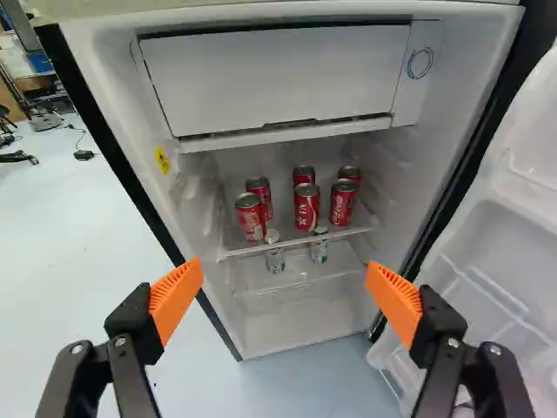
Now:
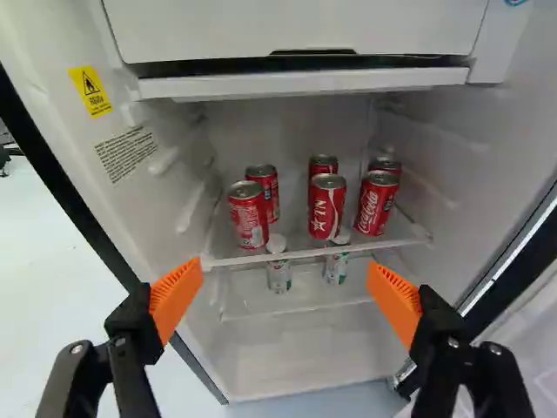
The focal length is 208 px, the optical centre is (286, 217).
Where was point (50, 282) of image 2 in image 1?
[70, 282]
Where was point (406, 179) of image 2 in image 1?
[366, 182]
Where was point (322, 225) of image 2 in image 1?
[304, 221]
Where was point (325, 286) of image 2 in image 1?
[311, 265]
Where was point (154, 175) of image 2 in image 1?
[189, 200]
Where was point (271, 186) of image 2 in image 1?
[265, 194]
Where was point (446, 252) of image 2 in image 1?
[392, 235]
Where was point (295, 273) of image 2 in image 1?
[287, 256]
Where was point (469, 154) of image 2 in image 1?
[400, 169]
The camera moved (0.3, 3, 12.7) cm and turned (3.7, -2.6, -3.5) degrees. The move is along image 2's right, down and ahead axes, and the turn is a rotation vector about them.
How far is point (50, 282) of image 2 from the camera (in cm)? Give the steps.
In image 1: (70, 282)
Lens distortion: too large to triangulate
Estimated depth ≈ 77.4 cm
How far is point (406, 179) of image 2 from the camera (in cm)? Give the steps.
In image 1: (366, 182)
Lens distortion: small
Without the rotation = (366, 182) rotated by (-3.7, 2.6, 3.5) degrees = (378, 200)
Disparity in x = 378 − 406 = -28 px
Pixels from centre = 378 − 286 = 92 px
Depth = (focal length × move right − pixels from centre × move ahead) ÷ disparity = (208 × 0.3 − 92 × 12.7) ÷ (-28) = (62.4 − 1168.4) ÷ (-28) = -1106 ÷ (-28) = 39.5 cm
